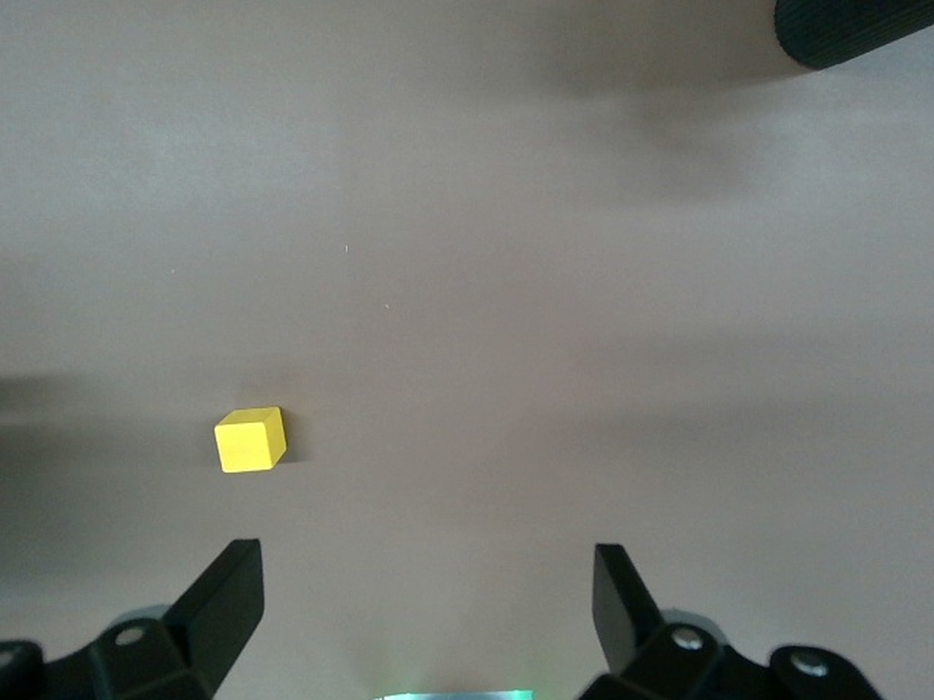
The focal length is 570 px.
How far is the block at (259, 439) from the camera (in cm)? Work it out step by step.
Actual span ≈ 6.4 cm
Opposite edges: (217, 444), (285, 437)
Span in the image = √((285 - 217)² + (444 - 437)²) = 68 px
Distance from the camera = focal length · actual span / span in the image = 570 · 6.4 / 68 = 53.6 cm
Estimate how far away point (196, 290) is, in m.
0.56
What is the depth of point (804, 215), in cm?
54.8
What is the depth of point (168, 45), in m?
0.51
